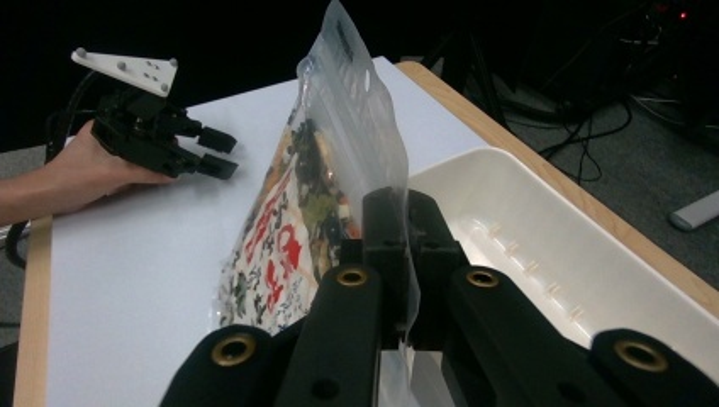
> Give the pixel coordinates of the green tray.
I can't find the green tray in this picture.
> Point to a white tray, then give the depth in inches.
(x=524, y=246), 13.4 inches
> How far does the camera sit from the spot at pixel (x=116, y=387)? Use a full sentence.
Looking through the camera, the spot at pixel (x=116, y=387) is about 11.2 inches away.
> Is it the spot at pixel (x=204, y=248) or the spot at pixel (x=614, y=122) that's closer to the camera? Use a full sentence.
Depth-wise, of the spot at pixel (x=204, y=248) and the spot at pixel (x=614, y=122), the nearer is the spot at pixel (x=204, y=248).
